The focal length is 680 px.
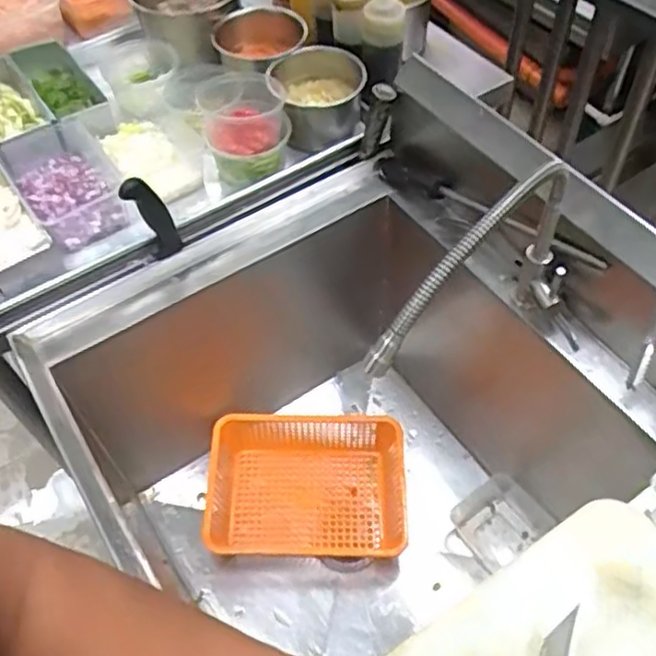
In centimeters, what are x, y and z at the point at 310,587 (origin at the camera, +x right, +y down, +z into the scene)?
(-2.7, 39.2, 102.4)

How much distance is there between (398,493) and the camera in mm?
1083

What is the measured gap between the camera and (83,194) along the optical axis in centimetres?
86.1

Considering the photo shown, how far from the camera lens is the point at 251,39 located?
3.601 feet

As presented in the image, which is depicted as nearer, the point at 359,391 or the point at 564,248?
the point at 564,248

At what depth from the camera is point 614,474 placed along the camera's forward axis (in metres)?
1.035

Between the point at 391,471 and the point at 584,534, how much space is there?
1.682 feet

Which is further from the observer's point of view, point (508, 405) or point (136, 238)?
point (508, 405)

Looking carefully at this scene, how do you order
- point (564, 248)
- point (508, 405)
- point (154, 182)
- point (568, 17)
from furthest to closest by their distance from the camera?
point (568, 17) > point (508, 405) > point (154, 182) > point (564, 248)

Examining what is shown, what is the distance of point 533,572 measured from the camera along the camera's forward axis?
22.85 inches

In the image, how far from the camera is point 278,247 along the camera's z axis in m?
0.902

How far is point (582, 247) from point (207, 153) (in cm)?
49.4

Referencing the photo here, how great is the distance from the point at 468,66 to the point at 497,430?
70.7cm

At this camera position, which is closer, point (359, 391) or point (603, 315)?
point (603, 315)

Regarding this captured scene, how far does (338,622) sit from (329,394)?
38.7 centimetres

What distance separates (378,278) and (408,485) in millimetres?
341

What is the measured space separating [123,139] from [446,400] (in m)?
0.672

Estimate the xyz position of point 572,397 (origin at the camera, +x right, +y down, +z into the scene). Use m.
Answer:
(0.397, 0.113, 1.102)

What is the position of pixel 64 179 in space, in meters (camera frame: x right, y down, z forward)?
(-0.354, -0.200, 0.913)

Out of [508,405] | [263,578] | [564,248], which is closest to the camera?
[564,248]

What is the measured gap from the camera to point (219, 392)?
108.8 centimetres

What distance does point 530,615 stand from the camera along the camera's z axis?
0.567 meters

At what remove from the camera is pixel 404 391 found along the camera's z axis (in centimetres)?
121.3
